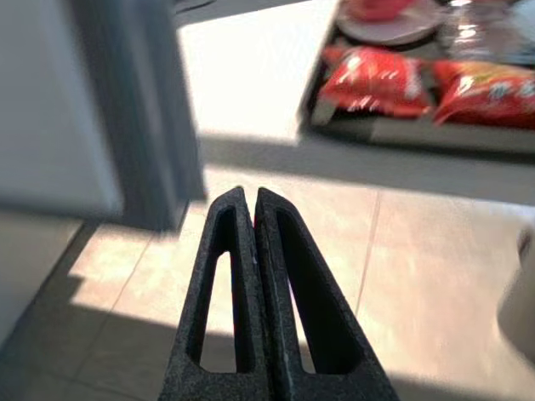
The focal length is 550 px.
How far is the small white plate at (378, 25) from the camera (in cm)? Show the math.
Real size ≈ 10.1 cm
Edge pixels: (341, 31), (441, 15)
Apparent size = sqrt((441 - 341)^2 + (31 - 15)^2) = 101 px
Depth = focal length * real size / apparent size = 550 * 10.1 / 101 = 55.0 cm
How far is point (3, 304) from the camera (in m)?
1.242
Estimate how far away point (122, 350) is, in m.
1.328
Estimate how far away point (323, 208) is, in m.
1.586
